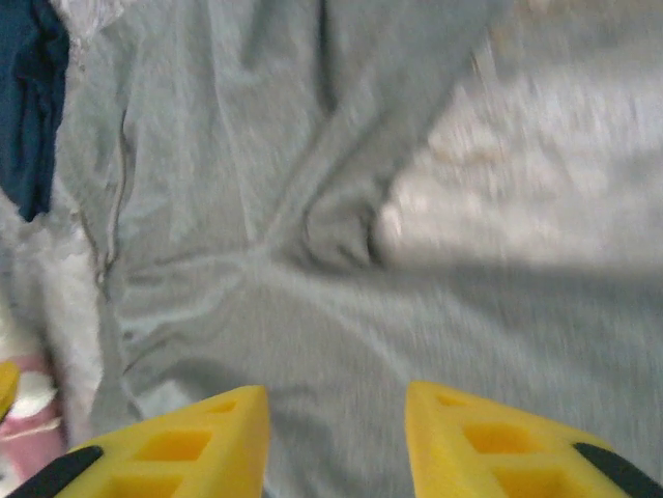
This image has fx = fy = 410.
Q: Find the distance between the point at (443, 412) and the point at (441, 372).
Options: 5.6 in | 2.7 in
A: 5.6 in
Q: which one is more distant the point at (443, 412) or the point at (377, 86)
Options: the point at (377, 86) | the point at (443, 412)
A: the point at (377, 86)
Q: Between the point at (431, 462) and the point at (191, 402), how far is it?
Options: 2.7 in | 5.5 in | 11.3 in
A: 11.3 in
